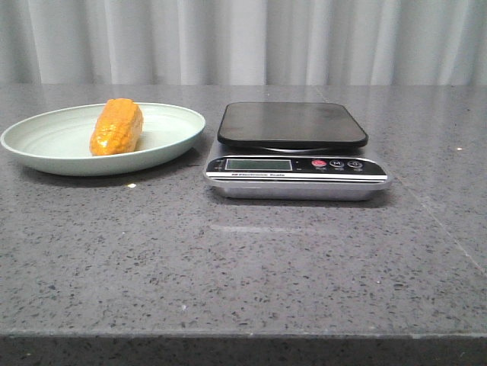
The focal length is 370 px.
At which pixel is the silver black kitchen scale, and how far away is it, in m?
(289, 151), 0.331 m
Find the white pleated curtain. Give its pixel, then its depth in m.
(42, 42), 0.735 m
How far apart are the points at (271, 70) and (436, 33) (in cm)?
34.8
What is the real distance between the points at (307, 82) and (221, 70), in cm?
19.3
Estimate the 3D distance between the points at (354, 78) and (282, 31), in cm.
18.7
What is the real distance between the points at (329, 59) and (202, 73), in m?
0.267
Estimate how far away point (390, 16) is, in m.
0.712
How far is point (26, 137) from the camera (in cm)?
39.7
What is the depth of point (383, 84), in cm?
76.2
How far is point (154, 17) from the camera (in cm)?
79.6
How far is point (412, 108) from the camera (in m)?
0.844
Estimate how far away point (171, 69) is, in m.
0.816
